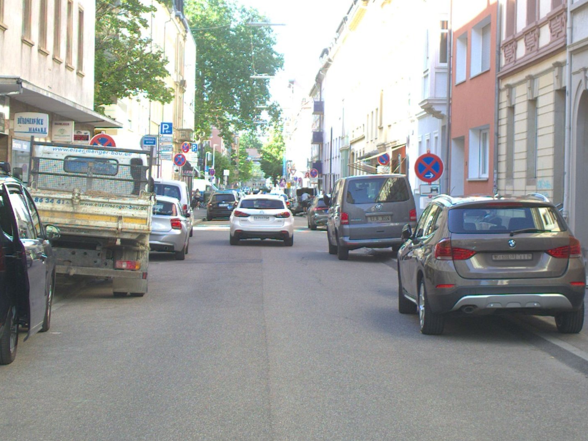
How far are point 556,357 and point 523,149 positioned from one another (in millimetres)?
20097

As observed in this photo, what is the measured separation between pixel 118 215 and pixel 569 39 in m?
12.3

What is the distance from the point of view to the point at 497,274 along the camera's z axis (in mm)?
15007

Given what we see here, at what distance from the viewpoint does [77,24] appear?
42.5m

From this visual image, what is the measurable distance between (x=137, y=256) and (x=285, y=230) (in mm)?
19158

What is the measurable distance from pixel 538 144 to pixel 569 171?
3.15m

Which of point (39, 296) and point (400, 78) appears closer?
point (39, 296)

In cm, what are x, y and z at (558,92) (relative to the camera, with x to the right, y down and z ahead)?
(546, -263, 2937)

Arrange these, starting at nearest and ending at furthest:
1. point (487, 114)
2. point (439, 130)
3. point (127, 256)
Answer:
point (127, 256)
point (487, 114)
point (439, 130)

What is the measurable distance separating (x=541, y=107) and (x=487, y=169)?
307 inches

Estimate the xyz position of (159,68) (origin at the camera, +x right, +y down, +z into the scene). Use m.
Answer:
(-5.66, -6.33, 59.35)

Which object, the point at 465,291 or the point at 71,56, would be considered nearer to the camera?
the point at 465,291

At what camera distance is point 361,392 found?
11033 millimetres

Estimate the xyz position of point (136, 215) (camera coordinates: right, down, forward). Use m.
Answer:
(-2.13, -0.06, 19.16)

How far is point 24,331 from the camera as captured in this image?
12.6m

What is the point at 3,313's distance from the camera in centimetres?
1181

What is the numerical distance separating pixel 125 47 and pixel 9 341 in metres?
48.5

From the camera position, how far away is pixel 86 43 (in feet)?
147

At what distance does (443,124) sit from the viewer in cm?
4884

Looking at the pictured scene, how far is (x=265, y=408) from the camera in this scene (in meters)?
9.95

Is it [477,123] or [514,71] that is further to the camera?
[477,123]

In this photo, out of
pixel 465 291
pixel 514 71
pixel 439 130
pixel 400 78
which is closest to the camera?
pixel 465 291

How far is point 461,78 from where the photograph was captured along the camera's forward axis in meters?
43.1
